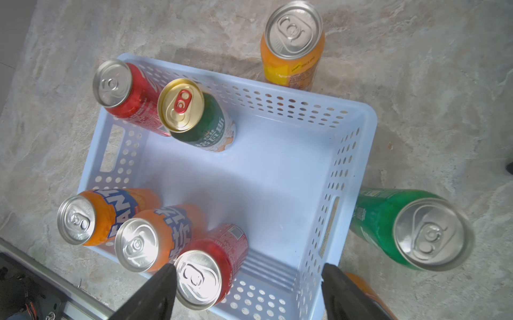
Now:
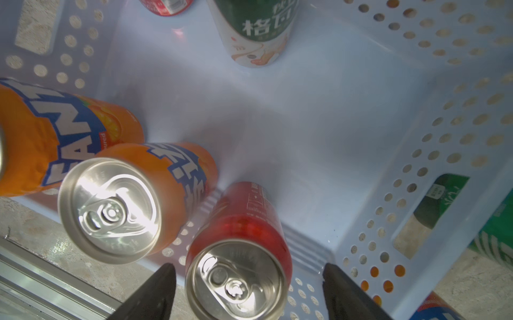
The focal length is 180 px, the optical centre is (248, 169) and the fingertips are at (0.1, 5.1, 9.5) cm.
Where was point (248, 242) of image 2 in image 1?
[200, 251]
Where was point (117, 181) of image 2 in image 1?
[139, 228]
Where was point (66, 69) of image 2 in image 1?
[120, 175]
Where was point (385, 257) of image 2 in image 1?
[315, 262]
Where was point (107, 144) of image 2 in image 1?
[138, 211]
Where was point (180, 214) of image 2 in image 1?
[169, 242]
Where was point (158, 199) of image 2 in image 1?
[157, 235]
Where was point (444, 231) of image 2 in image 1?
[332, 231]
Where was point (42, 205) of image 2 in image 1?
[105, 251]
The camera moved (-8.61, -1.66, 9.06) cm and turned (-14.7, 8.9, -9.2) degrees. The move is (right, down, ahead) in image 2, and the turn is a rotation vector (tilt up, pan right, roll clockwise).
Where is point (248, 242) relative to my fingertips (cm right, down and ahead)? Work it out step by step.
In image 1: (200, 251)
Lens distortion: small
With the camera's turn undone = (200, 251) rotated by (14.7, -8.9, 9.2) degrees = (164, 193)
Parallax in x = 164 − 248 = -84 px
Pixels from centre = 164 − 248 = -84 px
Depth = (focal length × move right − pixels from centre × move ahead) / parallax = (180 × (-8.61) − (-84) × 9.06) / (-84) = (-1549.8 − (-761.04)) / (-84) = -788.76 / (-84) = 9.4 cm
Right of the camera ≈ 0.0 cm
Down from the camera ≈ 3.5 cm
Offset = (right, down, depth) − fingertips = (0.0, 3.5, 9.4) − (0.1, 5.1, 9.5) = (-0.1, -1.6, -0.1) cm
Between the fingers? maybe
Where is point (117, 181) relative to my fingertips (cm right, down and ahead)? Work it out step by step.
In image 1: (139, 228)
Lens distortion: small
With the camera's turn undone = (139, 228) rotated by (14.7, -8.9, 9.2) degrees = (97, 162)
Parallax in x = 97 − 117 = -20 px
Pixels from centre = 97 − 248 = -151 px
Depth = (focal length × move right − pixels from centre × move ahead) / parallax = (180 × (-8.61) − (-151) × 9.06) / (-20) = (-1549.8 − (-1368.06)) / (-20) = -181.74 / (-20) = 9.1 cm
Right of the camera = (x − centre x) × depth / focal length = (117 − 248) × 9.1 / 180 = -6.6 cm
Down from the camera = (y − centre y) × depth / focal length = (181 − 169) × 9.1 / 180 = 0.6 cm
Offset = (right, down, depth) − fingertips = (-6.6, 0.6, 9.1) − (0.1, 5.1, 9.5) = (-6.7, -4.5, -0.4) cm
Between the fingers? no
